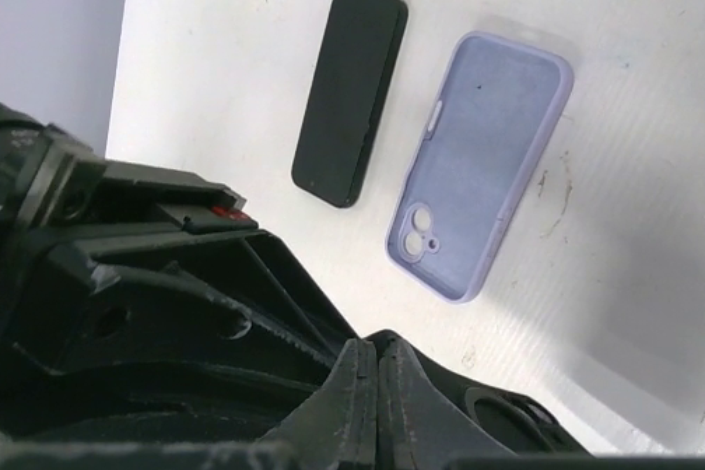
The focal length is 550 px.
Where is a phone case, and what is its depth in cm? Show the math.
Position in the image: (504, 91)
Edges: (419, 279), (523, 45)
Apparent size = √((523 - 419)² + (279 - 45)²) = 256 px
True size ≈ 15.1 cm
Distance from the camera = focal length × true size / apparent size = 550 × 15.1 / 256 = 32.4 cm
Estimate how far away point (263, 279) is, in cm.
16.0
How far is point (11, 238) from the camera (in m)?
0.104
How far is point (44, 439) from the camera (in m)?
0.104
